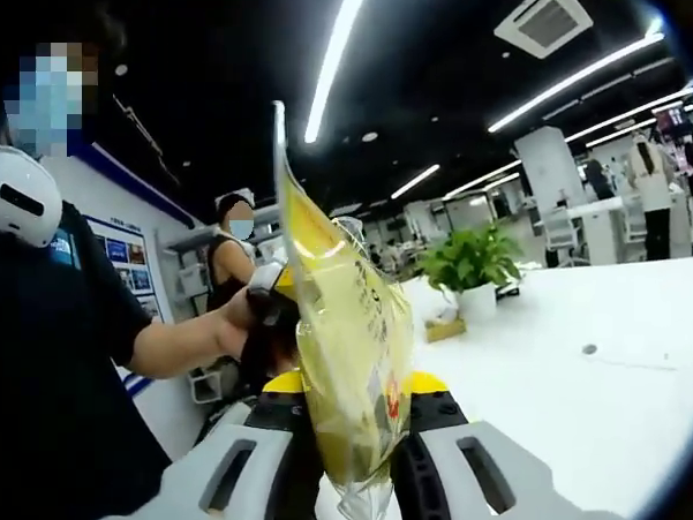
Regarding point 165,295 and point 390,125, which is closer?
point 165,295

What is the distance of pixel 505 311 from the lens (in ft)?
2.276

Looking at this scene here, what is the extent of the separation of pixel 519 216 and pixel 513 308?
4840 mm

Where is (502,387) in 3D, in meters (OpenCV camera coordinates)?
(0.310, 0.257, 0.366)

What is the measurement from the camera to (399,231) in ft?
17.002

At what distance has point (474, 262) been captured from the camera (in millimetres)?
667

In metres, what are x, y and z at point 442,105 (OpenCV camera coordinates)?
(1.362, -2.251, 2.818)

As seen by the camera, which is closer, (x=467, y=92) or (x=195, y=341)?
(x=195, y=341)

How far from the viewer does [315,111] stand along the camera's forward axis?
85.02 inches

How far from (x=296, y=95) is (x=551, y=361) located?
9.399ft

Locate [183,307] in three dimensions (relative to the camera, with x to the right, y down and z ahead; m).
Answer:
(-1.772, 0.505, 2.190)

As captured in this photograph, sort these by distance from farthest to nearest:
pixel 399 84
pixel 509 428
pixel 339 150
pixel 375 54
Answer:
pixel 339 150 → pixel 399 84 → pixel 375 54 → pixel 509 428

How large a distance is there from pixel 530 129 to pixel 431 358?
578.5 cm

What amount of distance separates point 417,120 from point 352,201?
2.538 m

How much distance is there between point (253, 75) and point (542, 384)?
2738mm

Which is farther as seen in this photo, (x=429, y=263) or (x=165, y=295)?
(x=165, y=295)

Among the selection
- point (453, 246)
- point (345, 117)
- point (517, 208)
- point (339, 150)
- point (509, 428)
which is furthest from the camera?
point (517, 208)

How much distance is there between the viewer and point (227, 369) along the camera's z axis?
1.713 m

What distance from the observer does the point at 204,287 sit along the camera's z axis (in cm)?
219.6

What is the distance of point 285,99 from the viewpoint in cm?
218.3

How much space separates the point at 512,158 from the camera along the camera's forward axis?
417.3cm

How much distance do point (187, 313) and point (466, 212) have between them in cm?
522.3

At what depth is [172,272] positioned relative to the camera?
7.187ft
